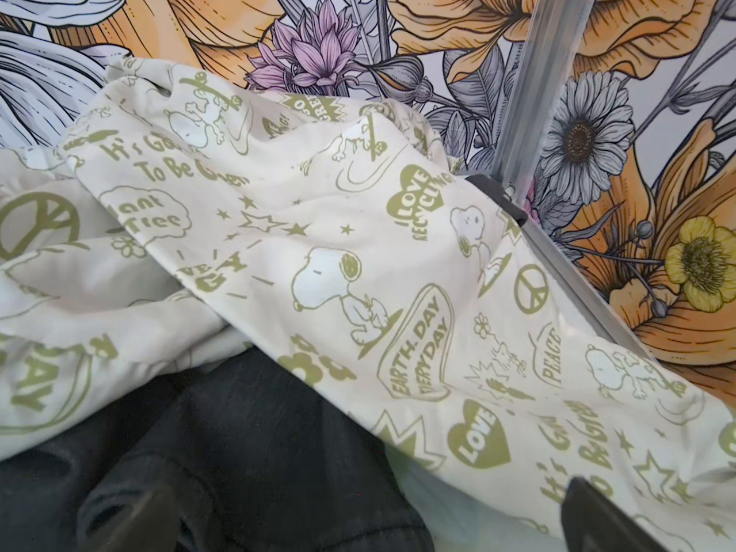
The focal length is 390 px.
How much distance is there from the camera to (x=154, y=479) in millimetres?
115

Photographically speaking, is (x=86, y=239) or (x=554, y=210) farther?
(x=554, y=210)

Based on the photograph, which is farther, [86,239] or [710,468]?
[710,468]

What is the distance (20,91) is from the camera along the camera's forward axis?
1.157 ft

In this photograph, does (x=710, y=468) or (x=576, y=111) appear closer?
(x=710, y=468)

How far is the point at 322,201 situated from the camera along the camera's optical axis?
216 mm

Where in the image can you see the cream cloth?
(305, 214)

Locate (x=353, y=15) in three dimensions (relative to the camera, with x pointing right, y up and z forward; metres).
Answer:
(-0.015, 0.231, 0.369)

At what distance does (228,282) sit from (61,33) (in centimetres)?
34.0

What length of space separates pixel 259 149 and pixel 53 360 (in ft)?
0.563

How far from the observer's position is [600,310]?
1.208ft

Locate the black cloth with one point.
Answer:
(246, 453)

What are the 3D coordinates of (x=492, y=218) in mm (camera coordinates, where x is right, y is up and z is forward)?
(72, 30, 222)

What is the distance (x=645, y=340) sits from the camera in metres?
0.337

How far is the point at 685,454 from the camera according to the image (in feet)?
0.657

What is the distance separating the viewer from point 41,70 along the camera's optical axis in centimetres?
34.6

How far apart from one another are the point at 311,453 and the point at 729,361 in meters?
0.304

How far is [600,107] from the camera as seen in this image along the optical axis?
36.7 cm

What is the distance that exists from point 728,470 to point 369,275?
21.2 cm
